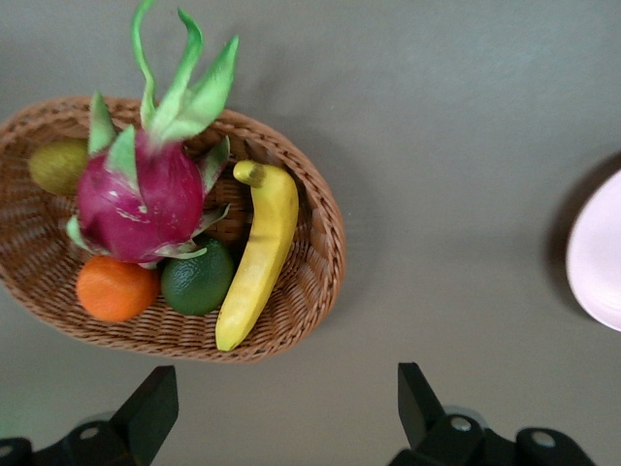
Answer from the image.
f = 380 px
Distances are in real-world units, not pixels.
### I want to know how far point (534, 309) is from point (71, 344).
546 mm.

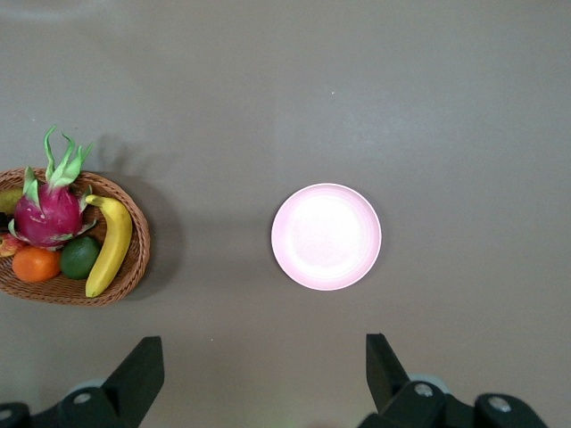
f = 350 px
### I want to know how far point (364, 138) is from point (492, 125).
221 mm.

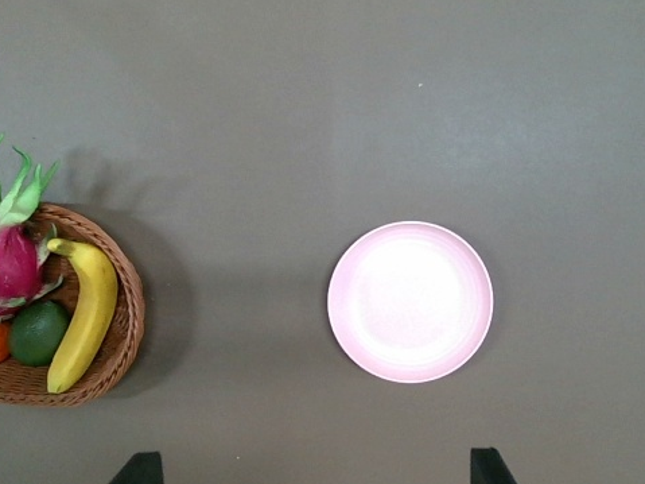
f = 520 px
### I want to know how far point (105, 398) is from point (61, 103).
380 mm.

